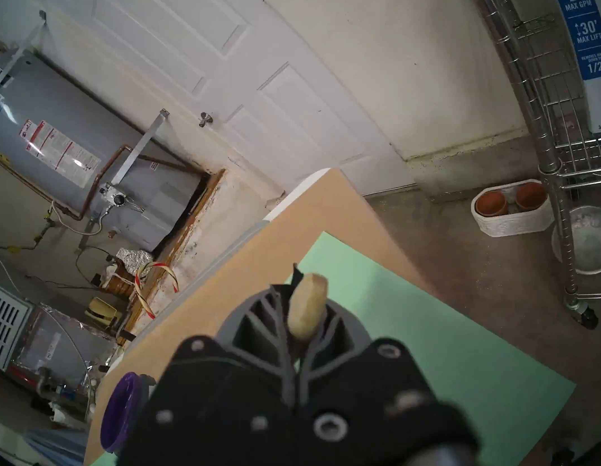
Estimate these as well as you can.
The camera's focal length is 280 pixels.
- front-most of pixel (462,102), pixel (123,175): pixel (462,102)
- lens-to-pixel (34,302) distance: 105.4 centimetres
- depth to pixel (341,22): 68.5 centimetres
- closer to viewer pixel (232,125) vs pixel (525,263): pixel (525,263)
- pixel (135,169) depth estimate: 142.1 centimetres
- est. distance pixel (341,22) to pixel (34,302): 169.6 centimetres
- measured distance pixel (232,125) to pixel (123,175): 65.6 centimetres
